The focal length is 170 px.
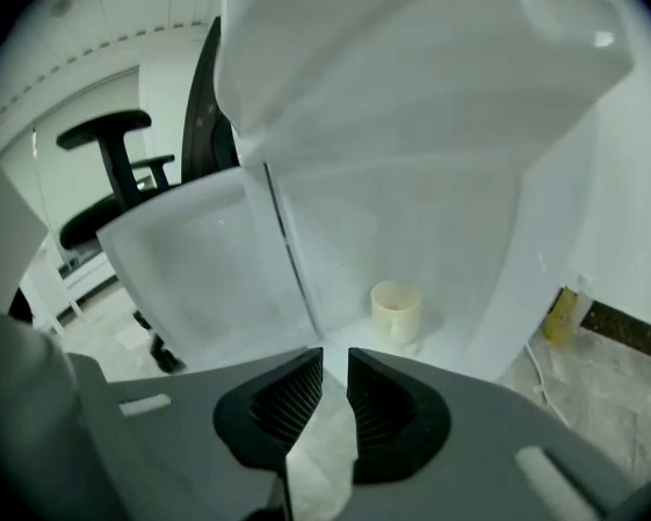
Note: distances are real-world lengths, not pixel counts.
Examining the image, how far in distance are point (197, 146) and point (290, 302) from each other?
1106mm

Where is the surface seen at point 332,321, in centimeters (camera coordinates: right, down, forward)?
(1.3, 12.3, 33.6)

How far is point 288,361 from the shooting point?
7.9 cm

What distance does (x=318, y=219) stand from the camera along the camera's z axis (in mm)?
237

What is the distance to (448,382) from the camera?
0.055m

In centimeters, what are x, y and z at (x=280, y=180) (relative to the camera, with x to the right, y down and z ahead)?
(-5.8, -10.1, 21.0)

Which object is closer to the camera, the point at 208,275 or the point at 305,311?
the point at 208,275

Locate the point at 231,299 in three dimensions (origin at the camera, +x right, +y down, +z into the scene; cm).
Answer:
(-15.7, 6.4, 27.1)

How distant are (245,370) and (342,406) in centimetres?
29.3

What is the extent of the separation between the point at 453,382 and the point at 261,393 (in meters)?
0.078

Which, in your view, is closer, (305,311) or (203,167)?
(305,311)

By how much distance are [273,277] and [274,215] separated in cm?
9.7

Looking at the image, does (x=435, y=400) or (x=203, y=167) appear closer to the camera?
(x=435, y=400)

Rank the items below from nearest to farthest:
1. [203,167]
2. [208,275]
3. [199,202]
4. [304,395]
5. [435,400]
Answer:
[435,400] < [304,395] < [199,202] < [208,275] < [203,167]

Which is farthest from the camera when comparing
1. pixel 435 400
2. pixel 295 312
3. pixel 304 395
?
pixel 295 312

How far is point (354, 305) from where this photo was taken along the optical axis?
0.328 metres

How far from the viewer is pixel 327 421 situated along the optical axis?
0.239 meters

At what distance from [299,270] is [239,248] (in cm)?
9.5

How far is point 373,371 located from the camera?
7.4 cm

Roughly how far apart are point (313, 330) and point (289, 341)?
0.188 ft

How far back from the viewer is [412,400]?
0.161 feet

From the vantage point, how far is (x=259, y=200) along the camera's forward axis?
0.223 metres

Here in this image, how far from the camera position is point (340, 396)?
0.272m
